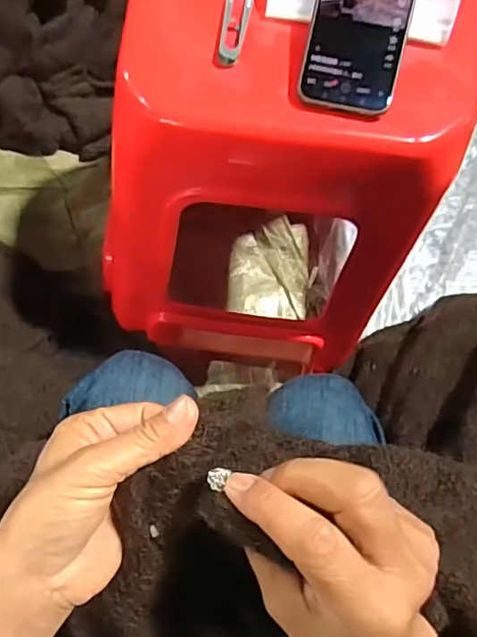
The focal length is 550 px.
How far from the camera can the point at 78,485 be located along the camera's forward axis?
9.31 inches

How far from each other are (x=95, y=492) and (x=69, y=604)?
0.212 ft

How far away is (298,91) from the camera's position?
49.3 centimetres

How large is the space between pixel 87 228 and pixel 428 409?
630 mm

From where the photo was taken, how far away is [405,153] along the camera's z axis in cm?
49.7

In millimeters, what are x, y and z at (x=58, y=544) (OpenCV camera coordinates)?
(-82, 103, 231)

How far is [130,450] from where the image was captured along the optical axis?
0.816 ft

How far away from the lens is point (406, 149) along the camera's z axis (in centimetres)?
49.5

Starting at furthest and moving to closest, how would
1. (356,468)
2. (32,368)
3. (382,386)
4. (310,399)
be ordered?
(382,386), (32,368), (310,399), (356,468)

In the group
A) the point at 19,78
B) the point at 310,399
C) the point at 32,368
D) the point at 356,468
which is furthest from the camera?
the point at 19,78

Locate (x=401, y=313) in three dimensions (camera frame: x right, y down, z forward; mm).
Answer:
(275, -1, 995)

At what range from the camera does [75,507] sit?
23.4cm

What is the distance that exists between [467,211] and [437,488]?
769mm

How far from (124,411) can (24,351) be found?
1.548 feet

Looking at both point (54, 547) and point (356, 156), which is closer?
point (54, 547)

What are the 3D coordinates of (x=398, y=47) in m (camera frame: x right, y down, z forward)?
(0.123, -0.209, 0.496)

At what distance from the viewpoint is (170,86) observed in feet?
1.624

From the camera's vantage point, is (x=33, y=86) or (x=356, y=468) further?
(x=33, y=86)

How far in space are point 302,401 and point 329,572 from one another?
0.290 m

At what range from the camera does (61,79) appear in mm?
1011

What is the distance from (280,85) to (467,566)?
16.32 inches

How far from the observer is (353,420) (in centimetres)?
48.0

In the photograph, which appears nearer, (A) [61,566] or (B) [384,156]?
(A) [61,566]
